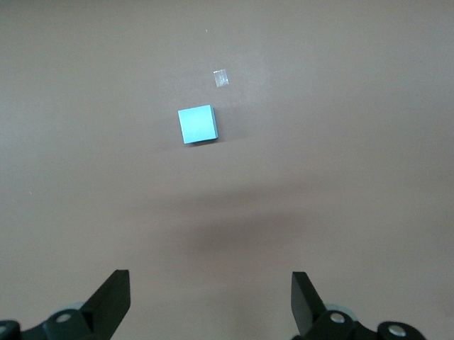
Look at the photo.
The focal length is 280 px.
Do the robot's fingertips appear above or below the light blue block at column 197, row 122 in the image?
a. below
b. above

a

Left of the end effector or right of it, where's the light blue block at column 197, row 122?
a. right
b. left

b

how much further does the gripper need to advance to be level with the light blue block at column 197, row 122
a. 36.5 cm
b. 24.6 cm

a

